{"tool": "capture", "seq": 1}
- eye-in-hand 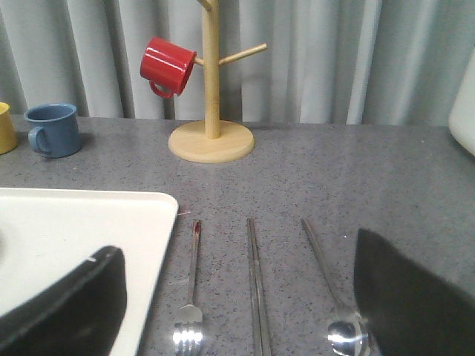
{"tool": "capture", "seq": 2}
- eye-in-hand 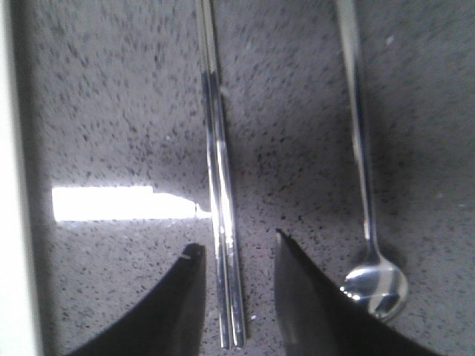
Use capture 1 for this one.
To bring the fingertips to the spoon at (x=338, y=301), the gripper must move 0.094 metres right, 0.171 metres down and 0.188 metres forward.
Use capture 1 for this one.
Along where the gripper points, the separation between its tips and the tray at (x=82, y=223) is 0.294 metres.
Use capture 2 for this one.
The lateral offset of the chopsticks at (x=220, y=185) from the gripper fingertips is 0.012 metres left.
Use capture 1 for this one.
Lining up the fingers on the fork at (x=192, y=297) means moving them 0.046 metres left and 0.169 metres down.
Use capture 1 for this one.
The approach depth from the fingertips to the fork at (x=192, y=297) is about 0.189 metres.
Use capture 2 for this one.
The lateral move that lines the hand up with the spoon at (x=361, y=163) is 0.062 metres right.
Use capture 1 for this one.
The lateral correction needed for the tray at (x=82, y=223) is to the left.
